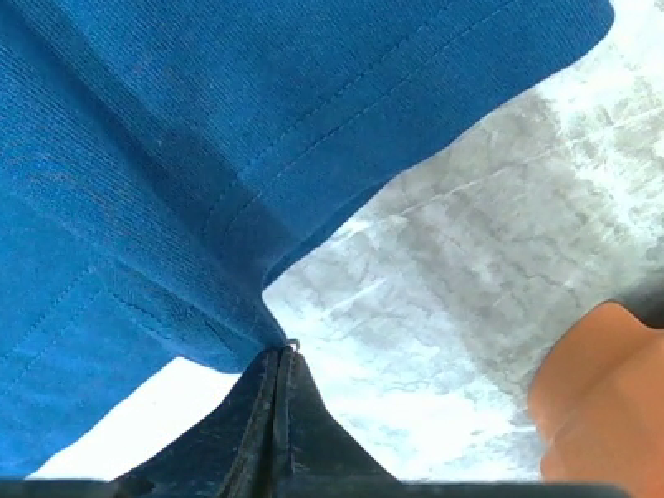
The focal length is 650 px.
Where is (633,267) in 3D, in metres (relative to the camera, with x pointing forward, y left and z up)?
(0.199, -0.091, -0.006)

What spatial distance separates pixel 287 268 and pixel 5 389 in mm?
86

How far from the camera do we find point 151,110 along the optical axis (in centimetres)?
12.2

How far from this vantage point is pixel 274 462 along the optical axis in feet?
0.289

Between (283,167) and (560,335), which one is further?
(560,335)

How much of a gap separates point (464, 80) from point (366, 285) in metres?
0.067

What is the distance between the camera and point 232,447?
0.287ft

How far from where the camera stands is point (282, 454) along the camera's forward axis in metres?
0.086

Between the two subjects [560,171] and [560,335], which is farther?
[560,335]

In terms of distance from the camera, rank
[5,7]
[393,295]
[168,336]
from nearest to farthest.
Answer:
[5,7] → [168,336] → [393,295]

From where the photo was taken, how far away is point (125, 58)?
114mm

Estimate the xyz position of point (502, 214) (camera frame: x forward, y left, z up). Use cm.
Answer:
(17.3, -4.4, 0.9)

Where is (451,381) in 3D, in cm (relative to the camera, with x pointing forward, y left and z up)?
(21.9, -4.0, -4.5)

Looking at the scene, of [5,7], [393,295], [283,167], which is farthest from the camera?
[393,295]

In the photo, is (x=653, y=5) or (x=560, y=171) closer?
(x=653, y=5)

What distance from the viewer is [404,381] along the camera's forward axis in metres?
0.213

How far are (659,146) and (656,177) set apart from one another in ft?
0.035

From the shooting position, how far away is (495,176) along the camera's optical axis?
16.5 centimetres

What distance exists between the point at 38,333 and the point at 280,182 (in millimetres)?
78

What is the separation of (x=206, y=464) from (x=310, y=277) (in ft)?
0.311

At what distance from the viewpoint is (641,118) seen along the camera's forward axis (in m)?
0.163

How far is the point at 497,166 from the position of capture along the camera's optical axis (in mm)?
163

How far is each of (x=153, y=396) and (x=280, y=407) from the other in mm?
100
